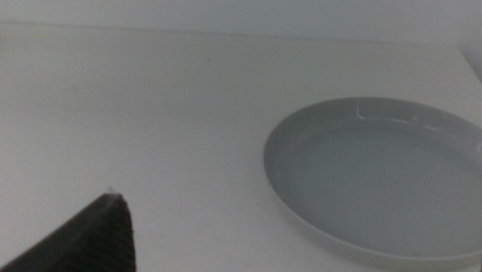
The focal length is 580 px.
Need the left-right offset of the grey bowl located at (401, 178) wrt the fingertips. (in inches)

3.2 inches to the right

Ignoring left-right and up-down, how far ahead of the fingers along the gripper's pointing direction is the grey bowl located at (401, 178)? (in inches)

10.6 inches

